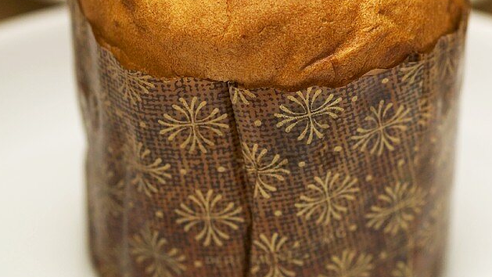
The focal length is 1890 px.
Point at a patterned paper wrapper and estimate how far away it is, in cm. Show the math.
Pixel: (269, 197)
Edges: (90, 197), (448, 201)
Span in pixels = sqrt((448 - 90)^2 + (201 - 197)^2) = 358 px
Physical span ≈ 6.1 cm
Depth = focal length * physical span / span in pixels = 1890 * 6.1 / 358 = 32.2 cm
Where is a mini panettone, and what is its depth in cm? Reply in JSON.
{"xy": [263, 95], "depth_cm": 30.1}
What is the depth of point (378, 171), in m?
0.318
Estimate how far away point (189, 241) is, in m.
0.323
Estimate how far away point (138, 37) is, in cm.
30.4
